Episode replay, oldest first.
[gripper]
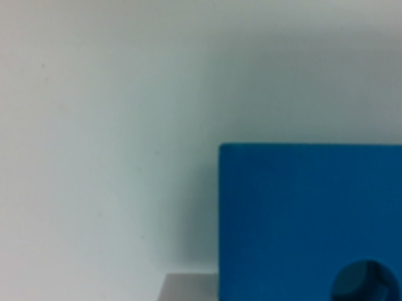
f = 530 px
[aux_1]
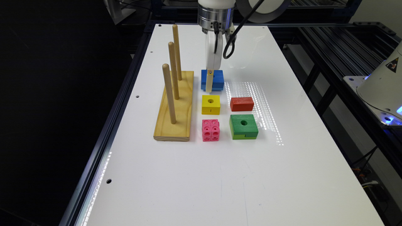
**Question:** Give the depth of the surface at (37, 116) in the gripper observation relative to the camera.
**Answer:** 15.8 cm

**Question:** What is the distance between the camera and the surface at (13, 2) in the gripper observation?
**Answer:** 15.7 cm

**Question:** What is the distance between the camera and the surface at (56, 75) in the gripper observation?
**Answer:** 15.7 cm

